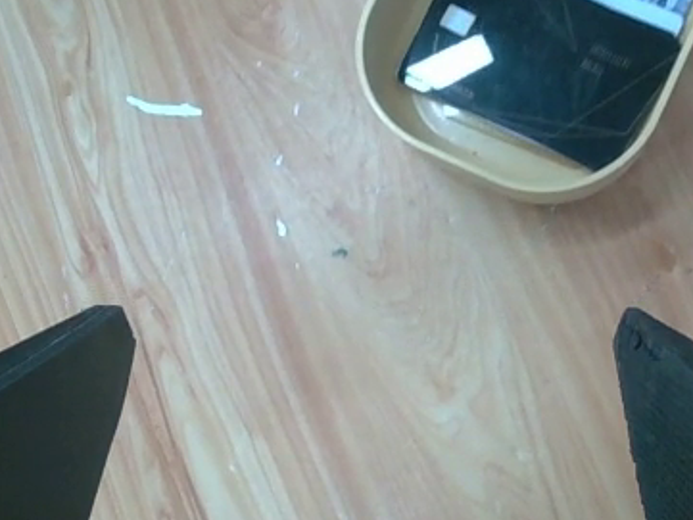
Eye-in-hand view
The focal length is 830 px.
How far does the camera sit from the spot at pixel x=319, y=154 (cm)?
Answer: 31.7
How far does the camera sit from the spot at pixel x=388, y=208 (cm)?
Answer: 30.8
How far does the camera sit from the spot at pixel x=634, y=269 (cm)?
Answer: 28.4
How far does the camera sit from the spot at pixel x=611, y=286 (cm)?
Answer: 28.5
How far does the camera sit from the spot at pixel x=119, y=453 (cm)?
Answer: 32.7
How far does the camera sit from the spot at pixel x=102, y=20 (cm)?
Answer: 34.7
